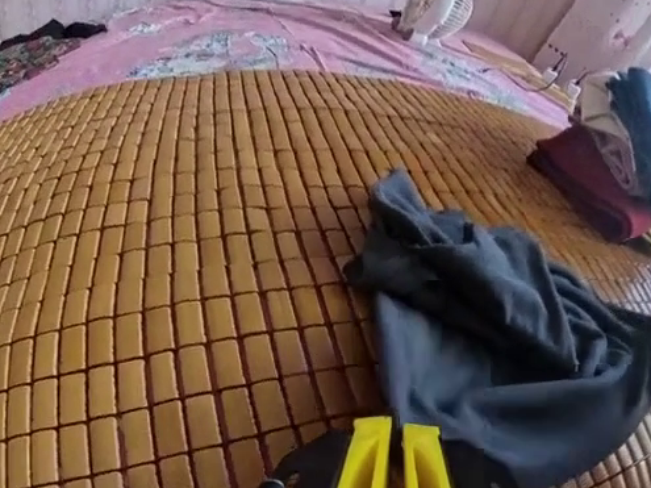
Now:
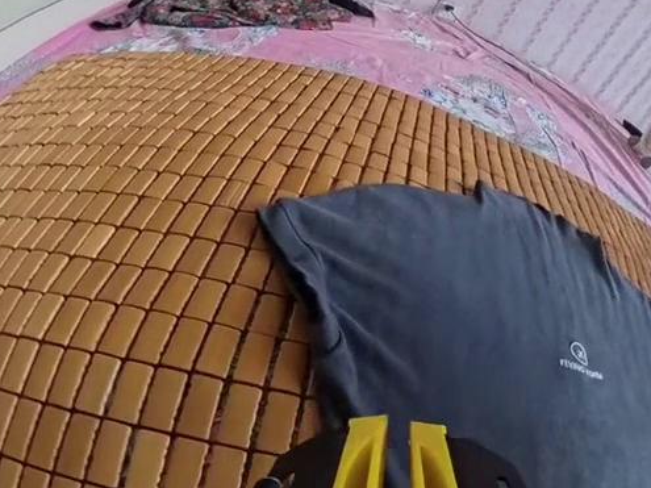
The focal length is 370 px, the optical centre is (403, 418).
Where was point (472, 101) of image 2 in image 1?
[184, 58]
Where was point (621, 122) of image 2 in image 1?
[386, 13]
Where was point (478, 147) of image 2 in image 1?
[170, 94]
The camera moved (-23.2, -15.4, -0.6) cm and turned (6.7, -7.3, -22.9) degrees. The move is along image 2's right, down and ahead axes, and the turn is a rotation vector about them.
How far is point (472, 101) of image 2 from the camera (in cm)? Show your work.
In image 1: (184, 58)
Lens distortion: too large to triangulate
Depth by eye ≈ 62.3 cm
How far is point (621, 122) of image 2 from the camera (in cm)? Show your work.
In image 1: (386, 13)
Lens distortion: too large to triangulate
Depth by eye ≈ 112.7 cm
